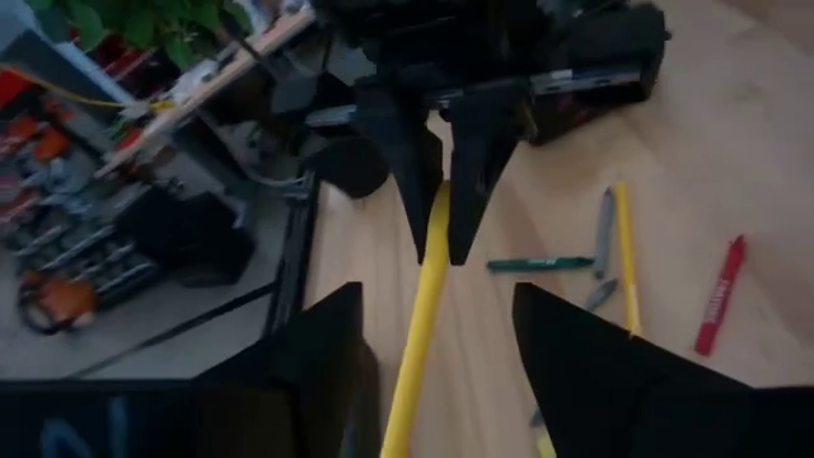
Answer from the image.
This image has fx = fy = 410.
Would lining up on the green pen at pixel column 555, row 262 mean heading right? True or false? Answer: True.
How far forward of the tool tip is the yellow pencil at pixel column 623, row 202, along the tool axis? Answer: 8.9 in.
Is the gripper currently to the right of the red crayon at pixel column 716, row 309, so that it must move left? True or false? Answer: False.
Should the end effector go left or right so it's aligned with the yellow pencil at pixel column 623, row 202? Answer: Right.
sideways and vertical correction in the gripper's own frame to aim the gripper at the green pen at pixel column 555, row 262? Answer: 4.2 in to the right; 3.1 in down.
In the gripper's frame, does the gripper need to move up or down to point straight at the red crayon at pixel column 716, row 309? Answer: Down.
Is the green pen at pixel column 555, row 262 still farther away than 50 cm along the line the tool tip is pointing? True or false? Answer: False.
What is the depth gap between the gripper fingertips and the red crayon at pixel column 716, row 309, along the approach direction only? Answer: 5.0 in.
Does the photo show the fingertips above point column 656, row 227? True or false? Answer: False.
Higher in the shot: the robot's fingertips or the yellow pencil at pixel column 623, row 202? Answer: The yellow pencil at pixel column 623, row 202.
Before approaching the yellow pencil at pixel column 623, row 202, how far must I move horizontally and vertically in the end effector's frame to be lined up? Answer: 6.4 in to the right; 1.4 in down.
